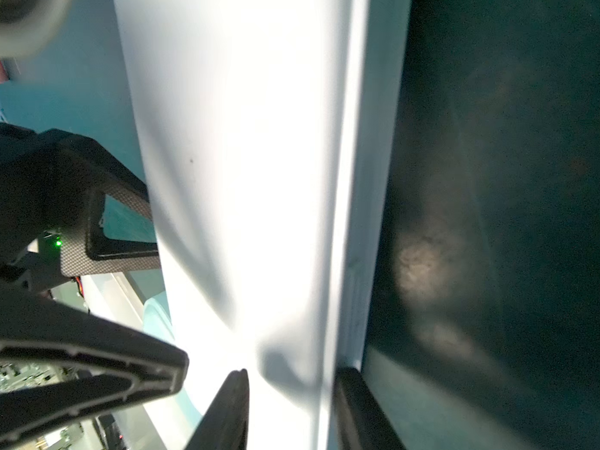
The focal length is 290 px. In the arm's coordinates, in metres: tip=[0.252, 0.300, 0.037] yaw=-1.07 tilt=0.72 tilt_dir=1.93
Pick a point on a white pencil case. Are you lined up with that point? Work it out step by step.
White pencil case: at (249, 159)
Where the gripper would land, going straight down: (286, 390)
Error right in the picture ≈ -0.009 m
Error up in the picture ≈ 0.070 m
Picture right, in the arm's axes = (cos(yaw), sin(yaw)) = (cos(-1.07), sin(-1.07)) = (0.480, -0.877)
Picture up, in the arm's axes = (-sin(yaw), cos(yaw)) = (0.877, 0.480)
Move = error right × picture right + error up × picture up = -0.009 × (0.480, -0.877) + 0.070 × (0.877, 0.480) = (0.057, 0.041) m
New position = tip + move = (0.252, 0.300) + (0.057, 0.041) = (0.309, 0.341) m
Length of the move = √(0.057² + 0.041²) = 0.070 m
Lined up (within 0.02 m)? 0.070 ≥ 0.02, so no
